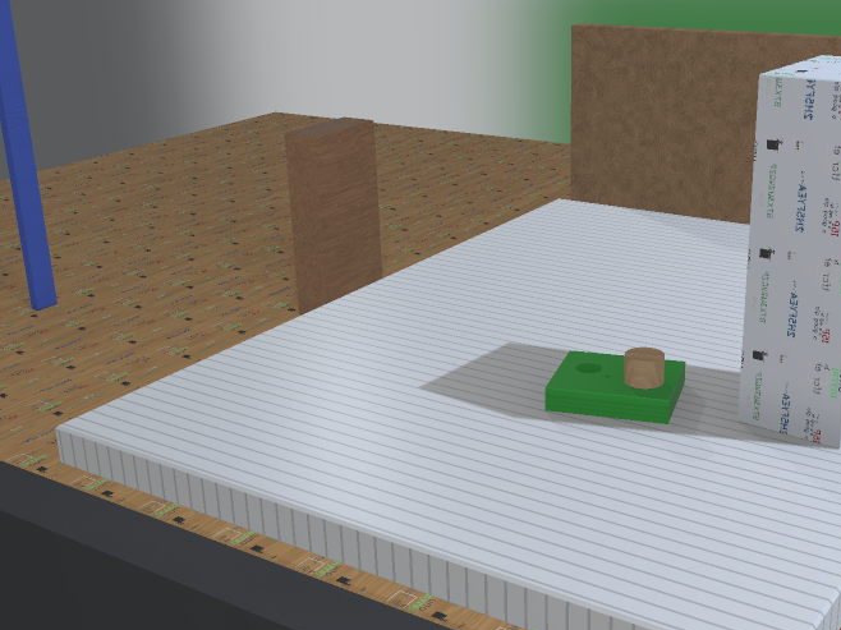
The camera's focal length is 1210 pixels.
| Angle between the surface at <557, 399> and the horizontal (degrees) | 90 |
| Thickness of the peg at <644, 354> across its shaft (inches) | 1.1 |
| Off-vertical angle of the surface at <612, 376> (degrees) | 89 |
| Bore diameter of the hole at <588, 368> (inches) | 0.7 |
